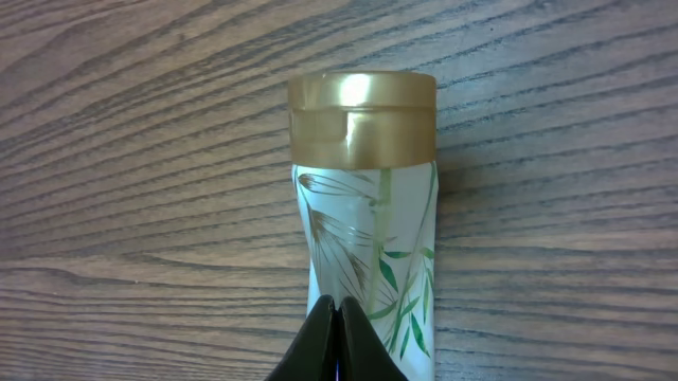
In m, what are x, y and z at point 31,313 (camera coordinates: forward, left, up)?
(0.199, 0.178, -0.073)

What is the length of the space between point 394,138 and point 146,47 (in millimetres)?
138

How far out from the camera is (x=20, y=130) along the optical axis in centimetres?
18.9

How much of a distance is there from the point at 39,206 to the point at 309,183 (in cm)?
18.1

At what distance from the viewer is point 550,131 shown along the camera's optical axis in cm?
12.5

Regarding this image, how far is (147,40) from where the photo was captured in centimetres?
16.4

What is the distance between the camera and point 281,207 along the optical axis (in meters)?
0.15

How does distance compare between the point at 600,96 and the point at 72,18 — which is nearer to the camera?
the point at 600,96

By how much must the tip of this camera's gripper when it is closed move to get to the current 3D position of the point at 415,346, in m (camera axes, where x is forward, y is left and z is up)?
(0.029, -0.029, -0.022)

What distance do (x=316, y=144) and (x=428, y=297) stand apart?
72 millimetres

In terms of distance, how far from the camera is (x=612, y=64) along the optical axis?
0.12 m

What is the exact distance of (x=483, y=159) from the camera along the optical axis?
132mm

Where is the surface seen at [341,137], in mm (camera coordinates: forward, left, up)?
(95, -2, 14)

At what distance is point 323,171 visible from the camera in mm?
98

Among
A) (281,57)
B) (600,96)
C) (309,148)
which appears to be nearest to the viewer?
(309,148)

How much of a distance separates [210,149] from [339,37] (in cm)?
7.7

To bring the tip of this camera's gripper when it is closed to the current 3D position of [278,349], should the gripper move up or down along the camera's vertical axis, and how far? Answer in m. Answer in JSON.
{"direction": "down", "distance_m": 0.041}

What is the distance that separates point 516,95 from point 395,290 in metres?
0.09

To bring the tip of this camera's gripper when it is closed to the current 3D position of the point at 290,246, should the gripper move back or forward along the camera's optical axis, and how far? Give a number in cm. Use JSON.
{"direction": "forward", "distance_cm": 6.0}

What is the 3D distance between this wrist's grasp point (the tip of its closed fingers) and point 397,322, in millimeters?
31

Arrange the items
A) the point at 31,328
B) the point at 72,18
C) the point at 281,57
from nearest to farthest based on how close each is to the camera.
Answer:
1. the point at 281,57
2. the point at 72,18
3. the point at 31,328

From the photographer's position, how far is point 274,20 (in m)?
0.15

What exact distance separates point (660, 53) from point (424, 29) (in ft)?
0.26

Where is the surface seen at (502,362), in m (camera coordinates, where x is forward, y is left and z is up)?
(0.137, -0.067, -0.070)

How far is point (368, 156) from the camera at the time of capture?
96mm

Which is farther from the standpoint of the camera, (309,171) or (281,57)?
(281,57)
